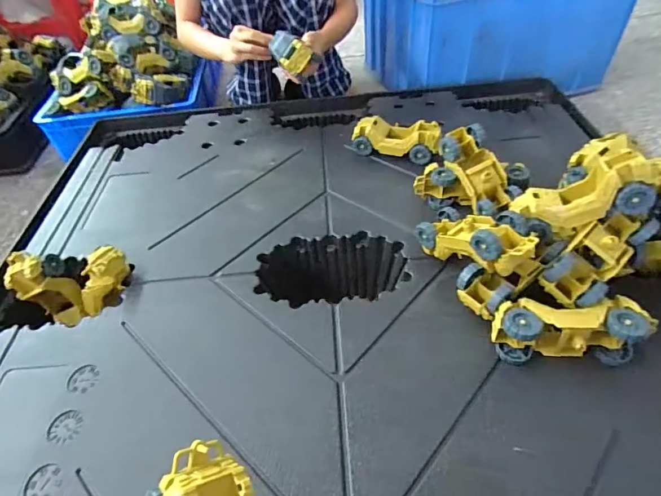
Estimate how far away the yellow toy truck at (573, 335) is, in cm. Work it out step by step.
Edges: (490, 330), (657, 330)
Real size ≈ 19.8 cm
Size in pixels = 657 - 490 = 167 px
Focal length ≈ 420 px
Distance from the camera = focal length * real size / size in pixels = 420 * 19.8 / 167 = 49.8 cm
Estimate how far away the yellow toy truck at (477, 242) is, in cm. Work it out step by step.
Edges: (417, 225), (535, 257)
Real size ≈ 16.3 cm
Size in pixels = sqrt((535 - 417)^2 + (257 - 225)^2) = 122 px
Distance from the camera = focal length * real size / size in pixels = 420 * 16.3 / 122 = 56.1 cm
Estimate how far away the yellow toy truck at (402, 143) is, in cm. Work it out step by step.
Edges: (351, 135), (439, 144)
Real size ≈ 16.8 cm
Size in pixels = sqrt((439 - 351)^2 + (144 - 135)^2) = 88 px
Distance from the camera = focal length * real size / size in pixels = 420 * 16.8 / 88 = 80.2 cm
